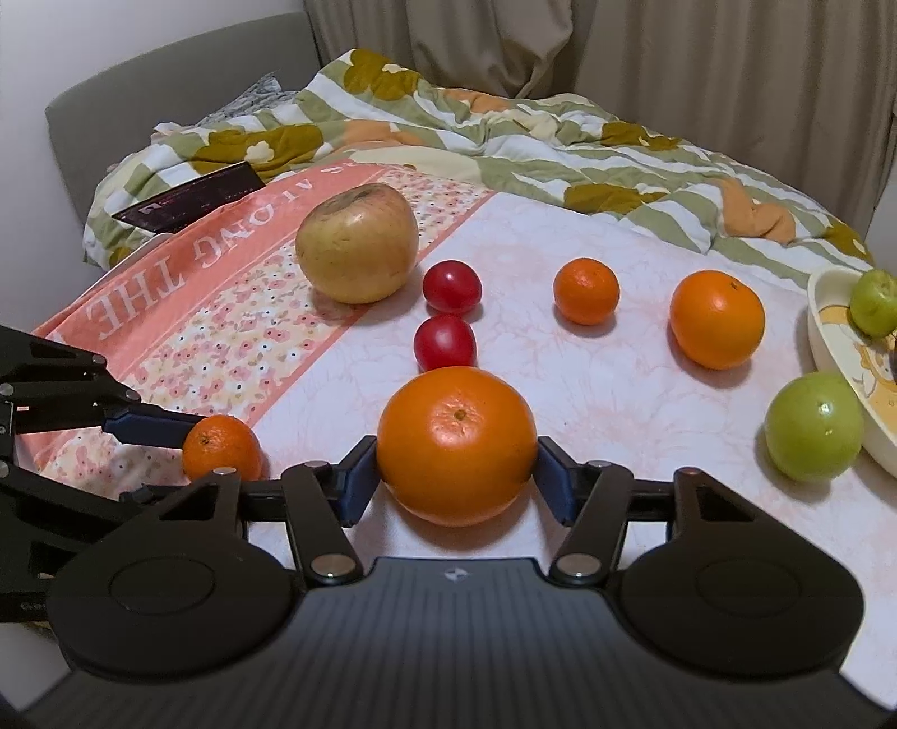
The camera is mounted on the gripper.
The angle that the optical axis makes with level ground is 49 deg.
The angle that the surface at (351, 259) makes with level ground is 76 deg.
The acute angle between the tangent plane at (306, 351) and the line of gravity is 90 deg.
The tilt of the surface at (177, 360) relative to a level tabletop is 1 deg.
